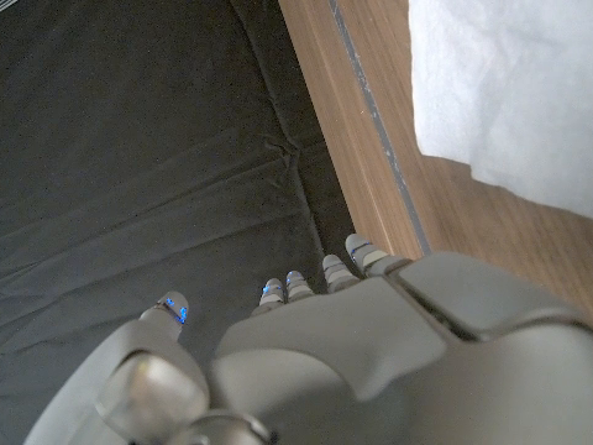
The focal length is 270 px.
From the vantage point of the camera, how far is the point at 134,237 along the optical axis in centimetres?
55.5

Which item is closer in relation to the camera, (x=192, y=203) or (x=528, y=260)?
(x=528, y=260)

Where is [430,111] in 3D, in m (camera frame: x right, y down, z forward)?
(0.080, -0.062, 0.183)

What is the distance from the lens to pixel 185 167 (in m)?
0.569

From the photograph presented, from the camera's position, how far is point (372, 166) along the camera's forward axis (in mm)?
333

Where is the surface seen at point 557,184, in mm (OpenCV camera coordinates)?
(94, -12, 115)

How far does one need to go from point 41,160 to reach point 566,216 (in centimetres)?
89.4

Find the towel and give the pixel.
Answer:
[539, 99]

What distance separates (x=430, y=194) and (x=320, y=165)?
1.099ft

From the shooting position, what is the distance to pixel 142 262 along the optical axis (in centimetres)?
54.5

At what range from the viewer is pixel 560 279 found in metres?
0.138

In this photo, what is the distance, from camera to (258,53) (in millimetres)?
594

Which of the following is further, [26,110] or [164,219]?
[26,110]

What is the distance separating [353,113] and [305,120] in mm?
236

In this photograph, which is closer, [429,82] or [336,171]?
[429,82]

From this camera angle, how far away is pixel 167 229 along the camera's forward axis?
55.2 cm

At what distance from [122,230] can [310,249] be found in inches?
16.13

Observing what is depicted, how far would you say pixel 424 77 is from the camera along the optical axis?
0.180 metres
